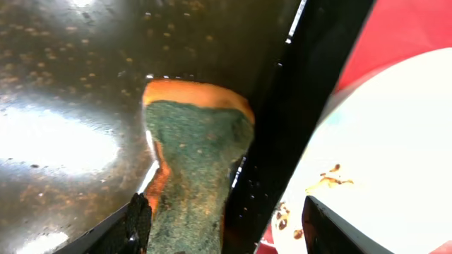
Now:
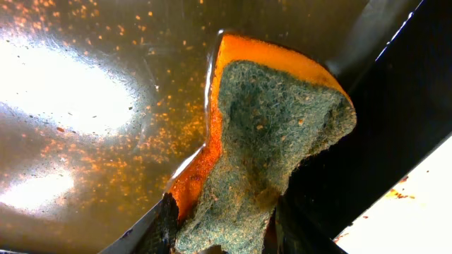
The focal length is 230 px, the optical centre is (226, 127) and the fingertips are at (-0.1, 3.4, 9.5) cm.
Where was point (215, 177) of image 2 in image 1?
[168, 190]
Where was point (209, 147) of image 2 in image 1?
[162, 167]
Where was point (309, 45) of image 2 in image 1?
[221, 75]
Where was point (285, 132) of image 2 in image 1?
[200, 146]
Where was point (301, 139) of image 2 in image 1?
[216, 149]
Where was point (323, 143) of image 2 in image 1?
[239, 150]
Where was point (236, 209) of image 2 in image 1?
[184, 213]
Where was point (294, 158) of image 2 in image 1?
[216, 165]
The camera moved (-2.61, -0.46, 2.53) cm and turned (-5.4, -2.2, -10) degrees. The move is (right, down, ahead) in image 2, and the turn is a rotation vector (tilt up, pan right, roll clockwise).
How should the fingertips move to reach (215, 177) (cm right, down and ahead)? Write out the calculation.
Match in image 1: (168, 190)
Lens distortion: small
With the camera's turn undone = (168, 190) rotated by (5.4, 2.2, 10) degrees = (170, 157)
Shift in x = 170 - 215 = -45 px
Pixels from centre = 170 - 226 = -56 px
Depth = (focal length * move right - pixels from centre * move ahead) / shift = (230 * (-2.61) - (-56) * 2.53) / (-45) = (-600.3 - (-141.68)) / (-45) = -458.62 / (-45) = 10.2 cm
Right of the camera = (x - centre x) * depth / focal length = (215 - 226) * 10.2 / 230 = -0.5 cm
Down from the camera = (y - centre y) * depth / focal length = (177 - 127) * 10.2 / 230 = 2.2 cm
From the fingertips = (right, down, depth) - fingertips = (-0.5, 2.2, 10.2) - (-0.1, 3.4, 9.5) = (-0.4, -1.2, 0.7) cm
Between the fingers? maybe
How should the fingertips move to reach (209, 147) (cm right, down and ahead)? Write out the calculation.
Match in image 1: (162, 167)
Lens distortion: small
With the camera's turn undone = (162, 167) rotated by (5.4, 2.2, 10) degrees = (168, 134)
Shift in x = 168 - 209 = -41 px
Pixels from centre = 168 - 226 = -58 px
Depth = (focal length * move right - pixels from centre * move ahead) / shift = (230 * (-2.61) - (-58) * 2.53) / (-41) = (-600.3 - (-146.74)) / (-41) = -453.56 / (-41) = 11.1 cm
Right of the camera = (x - centre x) * depth / focal length = (209 - 226) * 11.1 / 230 = -0.8 cm
Down from the camera = (y - centre y) * depth / focal length = (147 - 127) * 11.1 / 230 = 1.0 cm
From the fingertips = (right, down, depth) - fingertips = (-0.8, 1.0, 11.1) - (-0.1, 3.4, 9.5) = (-0.7, -2.4, 1.6) cm
Between the fingers? no
